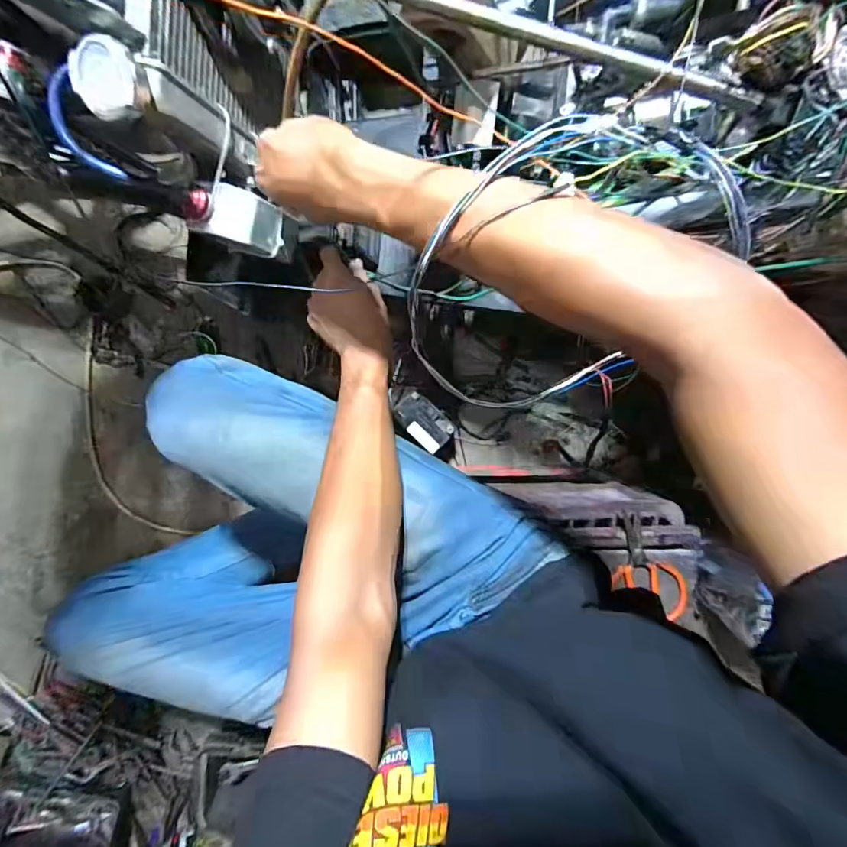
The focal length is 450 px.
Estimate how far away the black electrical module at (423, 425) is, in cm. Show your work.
Edge pixels: (392, 400), (452, 451)
Physical size ~ 14.4 cm
Size in the image = sqrt((452 - 392)**2 + (451 - 400)**2) = 79 px
Distance = focal length * physical size / size in the image = 450 * 14.4 / 79 = 82.0 cm
